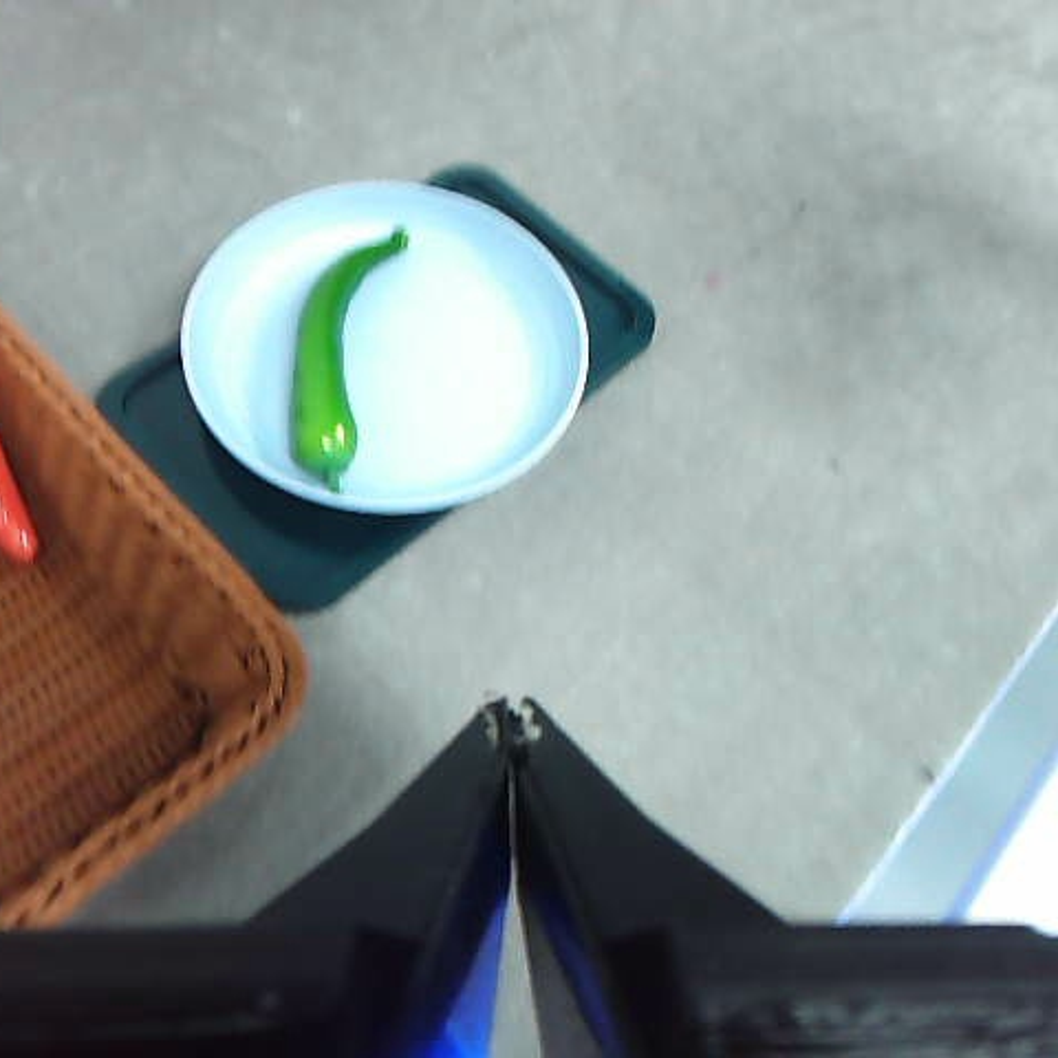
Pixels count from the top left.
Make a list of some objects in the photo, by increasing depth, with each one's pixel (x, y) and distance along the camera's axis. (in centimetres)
1. dark green tray: [305, 556], 46.8 cm
2. green chili pepper: [322, 424], 47.5 cm
3. white plate: [466, 351], 53.7 cm

